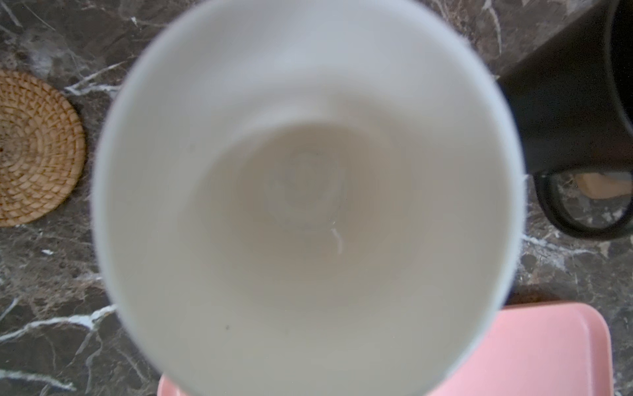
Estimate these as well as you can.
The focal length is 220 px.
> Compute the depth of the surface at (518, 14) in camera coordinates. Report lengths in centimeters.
21.8 centimeters
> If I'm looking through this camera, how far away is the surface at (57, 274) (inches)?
6.6 inches
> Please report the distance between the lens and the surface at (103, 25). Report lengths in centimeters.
17.8 centimeters
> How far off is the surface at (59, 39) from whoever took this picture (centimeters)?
17.5 centimeters
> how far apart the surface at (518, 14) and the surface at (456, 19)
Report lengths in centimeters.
6.7 centimeters
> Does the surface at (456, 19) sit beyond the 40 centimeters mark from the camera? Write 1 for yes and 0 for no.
0
